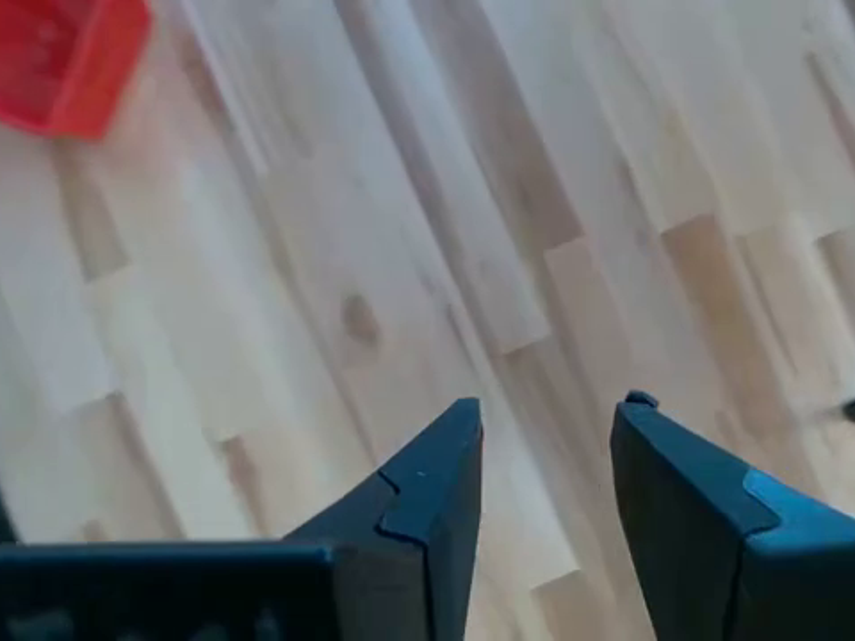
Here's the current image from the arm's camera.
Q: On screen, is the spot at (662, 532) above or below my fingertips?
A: Below
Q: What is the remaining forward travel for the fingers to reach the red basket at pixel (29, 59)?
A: 297 mm
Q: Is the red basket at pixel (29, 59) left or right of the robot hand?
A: Left
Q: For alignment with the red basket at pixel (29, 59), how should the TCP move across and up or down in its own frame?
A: Left by 304 mm; up by 84 mm
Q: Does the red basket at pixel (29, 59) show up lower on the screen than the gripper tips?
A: No
